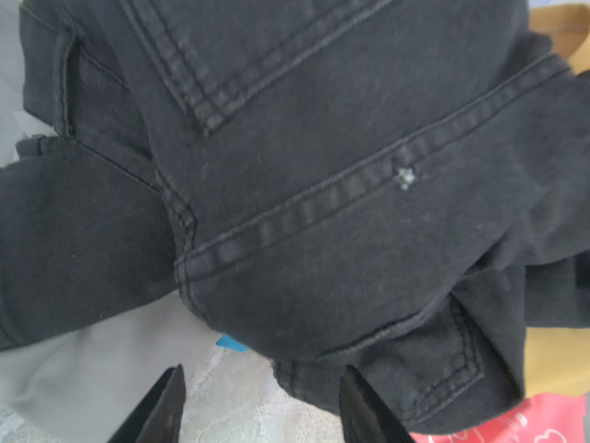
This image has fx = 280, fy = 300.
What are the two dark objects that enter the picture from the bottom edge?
The gripper's fingers
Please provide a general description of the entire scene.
A dark, crumpled garment with visible stitched seams fills most of the view. Parts of grey, yellow and red items show around its edges, above a pale surface. Two dark gripper fingers extend into view from the bottom.
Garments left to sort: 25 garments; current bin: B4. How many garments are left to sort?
25 garments
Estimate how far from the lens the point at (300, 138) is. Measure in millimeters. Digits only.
93
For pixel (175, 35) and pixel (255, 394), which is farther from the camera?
pixel (255, 394)
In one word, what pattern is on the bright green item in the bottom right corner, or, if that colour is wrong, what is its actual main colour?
Red
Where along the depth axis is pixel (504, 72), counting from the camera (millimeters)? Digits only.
142
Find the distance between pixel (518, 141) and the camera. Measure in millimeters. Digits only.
133
